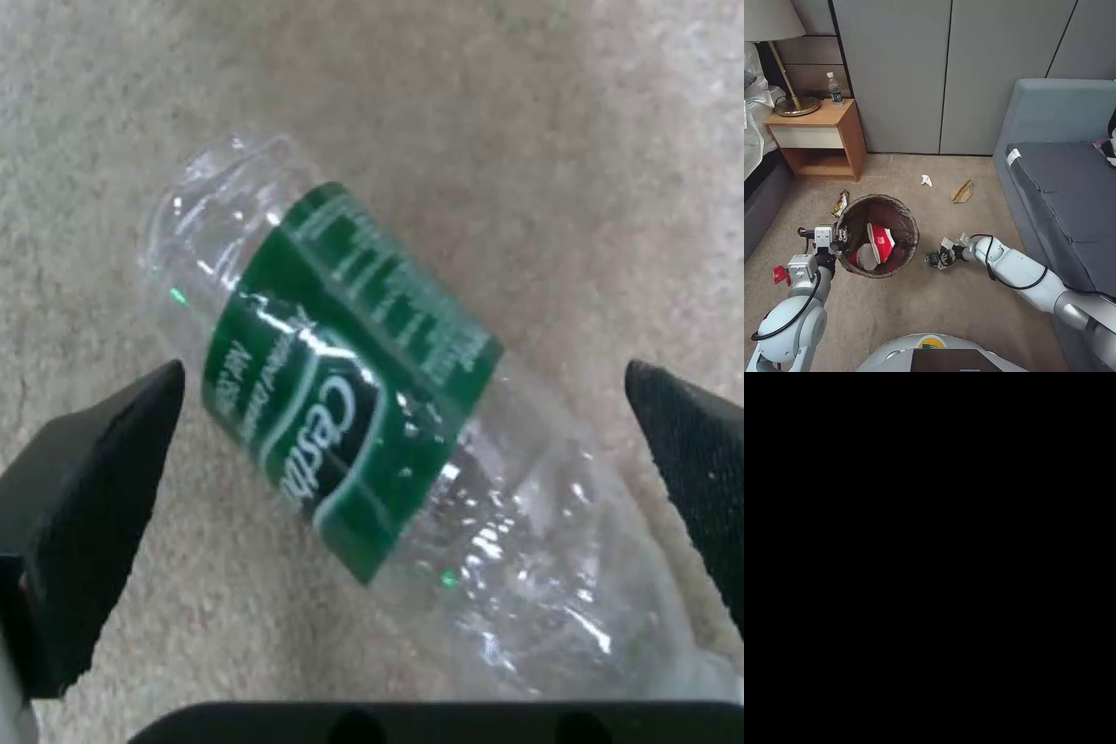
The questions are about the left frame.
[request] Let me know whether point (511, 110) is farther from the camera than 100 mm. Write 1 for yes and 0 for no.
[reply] 1
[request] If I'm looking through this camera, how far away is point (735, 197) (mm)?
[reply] 183
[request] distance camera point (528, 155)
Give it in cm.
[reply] 19.2
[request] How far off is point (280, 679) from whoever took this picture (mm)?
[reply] 155
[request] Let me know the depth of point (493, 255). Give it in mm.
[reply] 183
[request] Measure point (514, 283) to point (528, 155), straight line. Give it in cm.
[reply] 4.0
